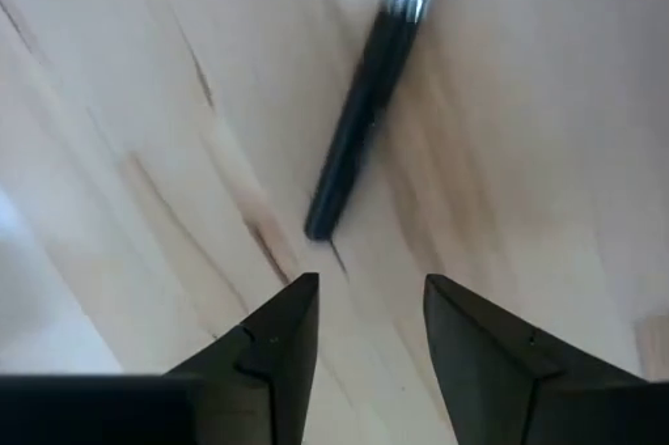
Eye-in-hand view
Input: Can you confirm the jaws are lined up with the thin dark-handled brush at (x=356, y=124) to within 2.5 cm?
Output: no
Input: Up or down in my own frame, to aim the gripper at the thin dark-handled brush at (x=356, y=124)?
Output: up
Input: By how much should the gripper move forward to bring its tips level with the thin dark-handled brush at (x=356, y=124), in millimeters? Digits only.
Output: 26
